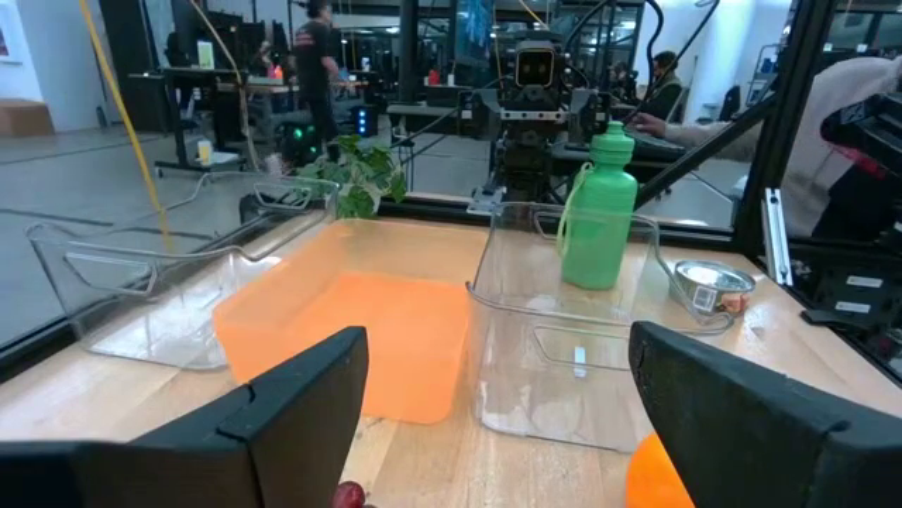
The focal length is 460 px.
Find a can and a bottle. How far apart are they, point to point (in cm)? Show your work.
Can: pixel (715, 284), depth ~ 50.4 cm
Bottle: pixel (589, 223), depth ~ 51.2 cm
Offset across the image ~ 15.3 cm
Depth offset = 51.2 - 50.4 = 0.8 cm
Total distance = sqrt(offset across the image**2 + depth offset**2) = sqrt(15.3**2 + 0.8**2) = 15.3 cm
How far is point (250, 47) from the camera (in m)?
3.450
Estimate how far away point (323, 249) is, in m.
0.499
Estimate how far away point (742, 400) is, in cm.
7.0
